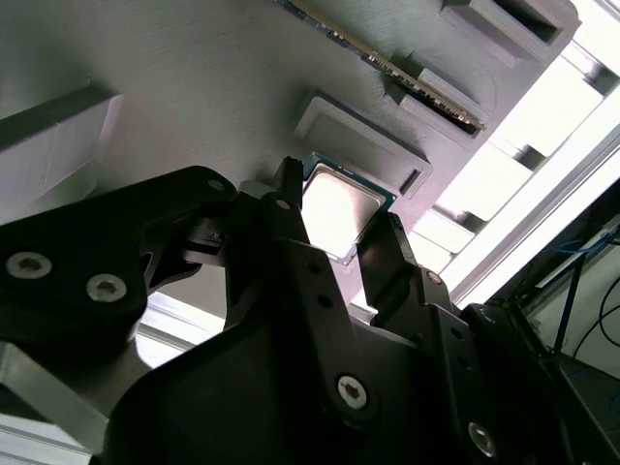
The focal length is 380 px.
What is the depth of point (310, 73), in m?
0.151
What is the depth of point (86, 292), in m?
0.065
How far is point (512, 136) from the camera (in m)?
0.171
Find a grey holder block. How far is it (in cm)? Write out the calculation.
Pixel: (330, 126)
Edge pixels: (303, 113), (423, 181)
Size in the image = √((423 - 303)² + (181 - 113)²) = 138 px
Real size ≈ 5.8 cm
Distance = focal length × real size / size in the image = 380 × 5.8 / 138 = 16.0 cm
